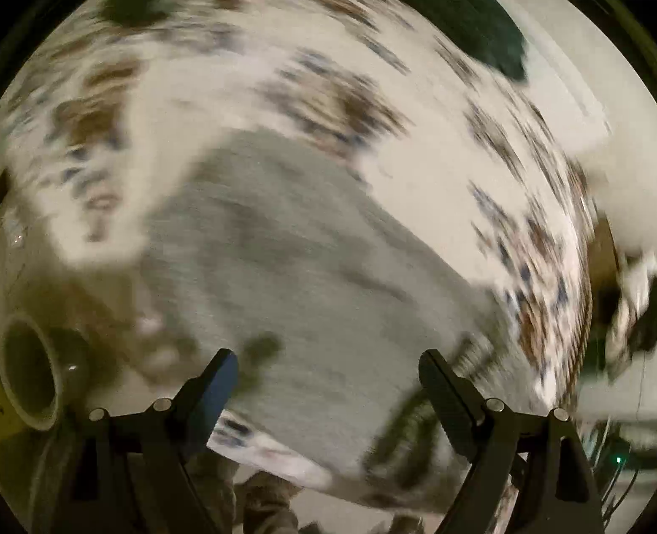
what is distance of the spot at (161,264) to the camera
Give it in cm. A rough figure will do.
19 cm
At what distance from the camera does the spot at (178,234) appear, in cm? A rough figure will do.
20 cm
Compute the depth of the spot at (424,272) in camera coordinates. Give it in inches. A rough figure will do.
10 in
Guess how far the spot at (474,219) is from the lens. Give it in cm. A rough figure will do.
32 cm
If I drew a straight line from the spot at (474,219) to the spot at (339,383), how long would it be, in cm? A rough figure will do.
28 cm
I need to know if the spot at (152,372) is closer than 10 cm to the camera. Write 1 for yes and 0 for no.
0
